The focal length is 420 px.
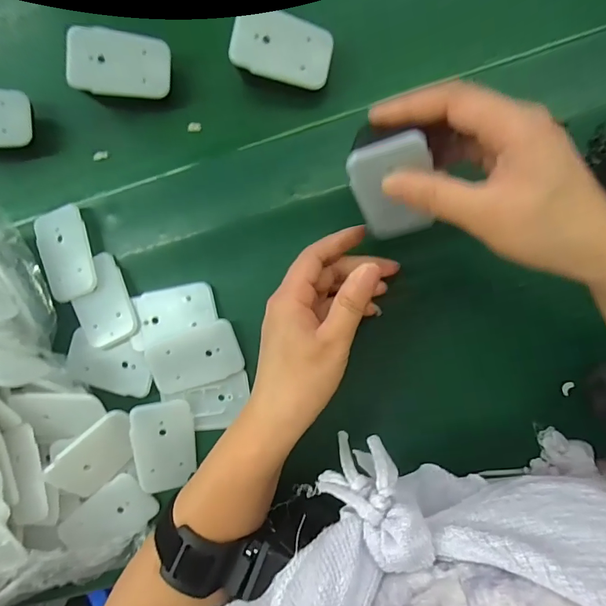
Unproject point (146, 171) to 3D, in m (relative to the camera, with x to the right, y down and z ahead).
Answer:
(-0.127, -0.107, 0.338)

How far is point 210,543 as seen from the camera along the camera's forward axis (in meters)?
0.245

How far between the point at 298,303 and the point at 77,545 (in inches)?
9.99

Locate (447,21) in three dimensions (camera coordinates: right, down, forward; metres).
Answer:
(0.223, -0.435, 0.642)

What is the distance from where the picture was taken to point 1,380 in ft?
0.841

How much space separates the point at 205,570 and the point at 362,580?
115mm

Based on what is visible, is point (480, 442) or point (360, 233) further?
point (480, 442)

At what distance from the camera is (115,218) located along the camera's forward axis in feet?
1.057

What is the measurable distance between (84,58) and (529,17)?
59.6 centimetres

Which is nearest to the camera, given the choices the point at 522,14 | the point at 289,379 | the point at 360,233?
the point at 289,379

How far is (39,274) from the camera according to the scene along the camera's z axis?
12.04 inches

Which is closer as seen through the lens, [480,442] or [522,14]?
[480,442]

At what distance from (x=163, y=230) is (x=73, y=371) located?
12.6 centimetres

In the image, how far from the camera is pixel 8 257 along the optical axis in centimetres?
29.7

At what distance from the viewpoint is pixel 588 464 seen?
0.953ft

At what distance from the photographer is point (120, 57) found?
0.292 m

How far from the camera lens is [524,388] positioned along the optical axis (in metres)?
0.304

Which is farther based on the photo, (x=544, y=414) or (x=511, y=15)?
(x=511, y=15)

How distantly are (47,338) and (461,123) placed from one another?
30.7cm

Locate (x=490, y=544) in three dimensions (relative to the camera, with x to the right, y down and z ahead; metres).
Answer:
(0.075, 0.097, 0.167)

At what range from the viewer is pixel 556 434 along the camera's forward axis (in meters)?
0.306

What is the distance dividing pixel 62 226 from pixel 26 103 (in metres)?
0.095

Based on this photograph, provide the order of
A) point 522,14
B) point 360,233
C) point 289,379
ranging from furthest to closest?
point 522,14, point 360,233, point 289,379
